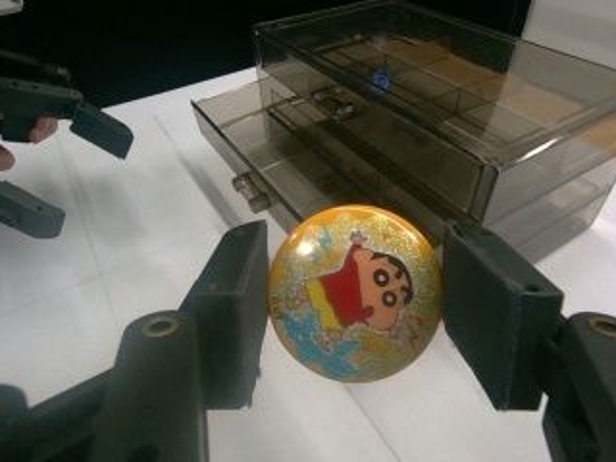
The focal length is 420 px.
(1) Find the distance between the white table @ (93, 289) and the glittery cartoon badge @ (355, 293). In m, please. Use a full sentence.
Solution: distance from the white table @ (93, 289) to the glittery cartoon badge @ (355, 293) is roughly 0.236 metres
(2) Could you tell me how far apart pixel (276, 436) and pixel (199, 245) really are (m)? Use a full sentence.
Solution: The distance separating pixel (276, 436) and pixel (199, 245) is roughly 0.143 metres.
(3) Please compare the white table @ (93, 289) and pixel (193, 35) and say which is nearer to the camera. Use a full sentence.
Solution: Of the two, the white table @ (93, 289) and pixel (193, 35), the one nearest the camera is the white table @ (93, 289).
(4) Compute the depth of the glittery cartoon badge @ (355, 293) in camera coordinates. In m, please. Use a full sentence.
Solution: By my estimate, the glittery cartoon badge @ (355, 293) is 0.087 metres from the camera.
